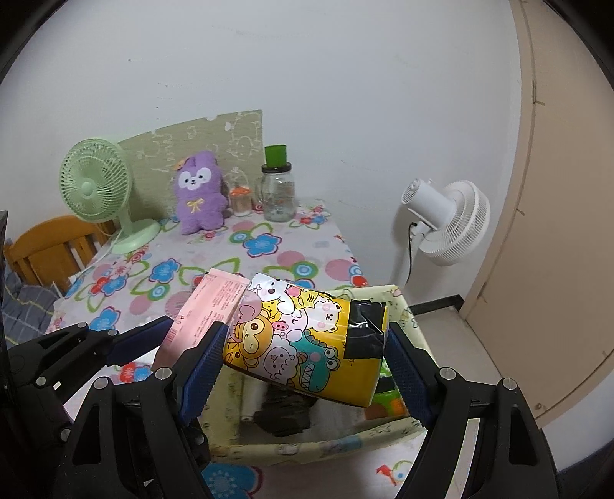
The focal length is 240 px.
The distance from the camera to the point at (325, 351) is 9.8 cm.
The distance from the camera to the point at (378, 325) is 10.3 cm.
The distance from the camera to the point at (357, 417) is 18.7 cm.
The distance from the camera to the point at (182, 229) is 54.6 cm.
